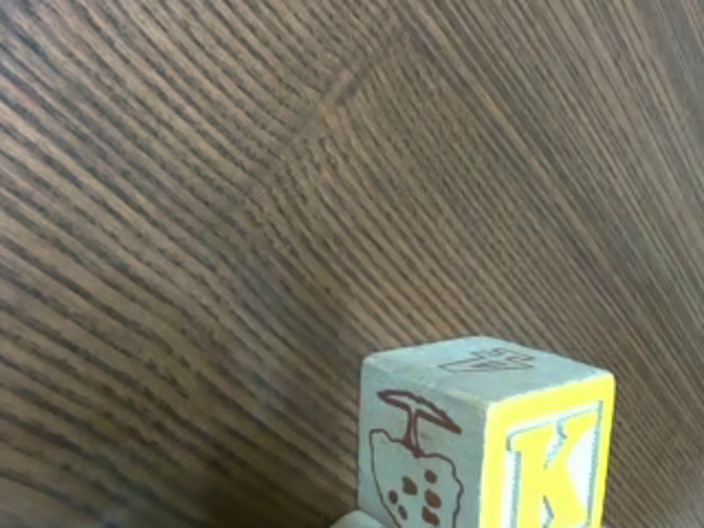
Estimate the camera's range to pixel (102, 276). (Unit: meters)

0.095

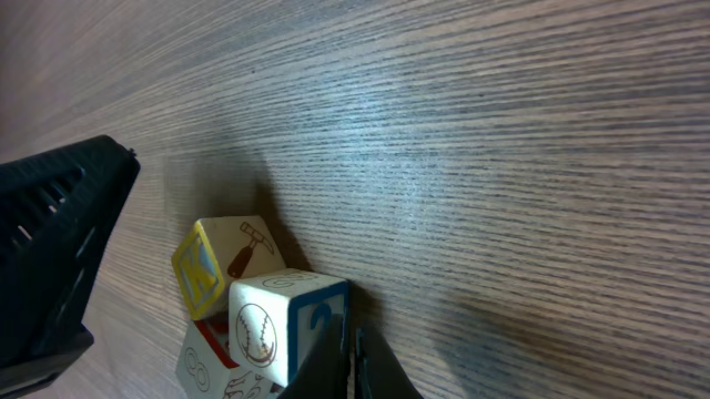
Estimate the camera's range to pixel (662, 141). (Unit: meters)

0.077

